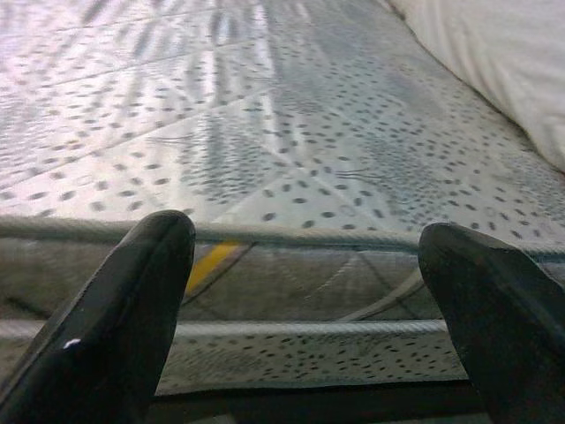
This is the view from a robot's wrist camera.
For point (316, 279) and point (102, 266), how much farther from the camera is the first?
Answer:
6.5 inches
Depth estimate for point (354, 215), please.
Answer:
9.9 inches
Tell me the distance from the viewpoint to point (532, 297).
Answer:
2.4 inches
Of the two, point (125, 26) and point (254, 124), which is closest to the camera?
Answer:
Point (254, 124)
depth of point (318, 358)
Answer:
11.6 inches
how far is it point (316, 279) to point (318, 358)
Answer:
3.9 inches
